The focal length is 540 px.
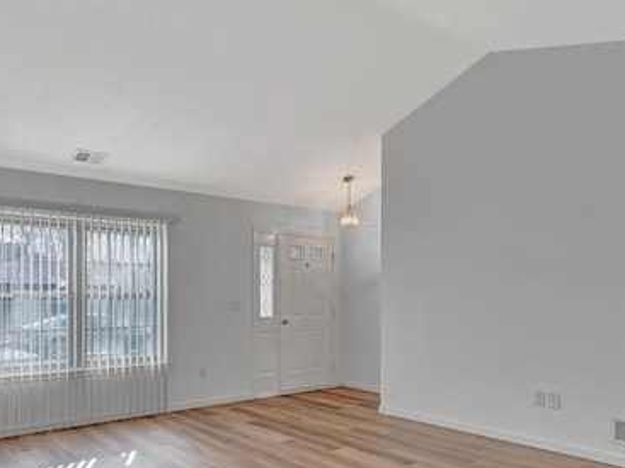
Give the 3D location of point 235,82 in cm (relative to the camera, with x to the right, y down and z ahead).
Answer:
(-63, -121, 448)

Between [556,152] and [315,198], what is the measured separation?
305cm

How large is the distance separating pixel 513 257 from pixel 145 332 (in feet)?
12.1

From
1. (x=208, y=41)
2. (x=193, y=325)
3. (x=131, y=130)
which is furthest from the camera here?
(x=193, y=325)

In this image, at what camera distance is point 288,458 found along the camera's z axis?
4.13 metres

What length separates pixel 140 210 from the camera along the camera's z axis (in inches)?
224

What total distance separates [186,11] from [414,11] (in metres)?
1.63

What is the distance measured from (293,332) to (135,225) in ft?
8.28

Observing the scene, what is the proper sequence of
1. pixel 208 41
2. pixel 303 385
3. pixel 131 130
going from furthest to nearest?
pixel 303 385
pixel 131 130
pixel 208 41

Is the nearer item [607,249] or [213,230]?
[607,249]

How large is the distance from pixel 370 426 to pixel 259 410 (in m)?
1.30

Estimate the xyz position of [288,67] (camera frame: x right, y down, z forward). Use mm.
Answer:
(-205, -1311, 4451)

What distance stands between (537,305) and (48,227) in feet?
14.6

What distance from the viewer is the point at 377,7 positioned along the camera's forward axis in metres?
4.01

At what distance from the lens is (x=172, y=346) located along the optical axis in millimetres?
5781

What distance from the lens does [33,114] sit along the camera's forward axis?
4242mm

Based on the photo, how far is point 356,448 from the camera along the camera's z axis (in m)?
4.45

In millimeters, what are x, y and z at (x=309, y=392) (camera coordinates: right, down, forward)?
(-56, 2081, 6998)

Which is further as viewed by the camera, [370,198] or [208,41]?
[370,198]

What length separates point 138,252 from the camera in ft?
18.5

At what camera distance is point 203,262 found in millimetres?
6148

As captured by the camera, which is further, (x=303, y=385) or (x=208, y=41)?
(x=303, y=385)

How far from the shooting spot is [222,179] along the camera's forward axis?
19.7 ft
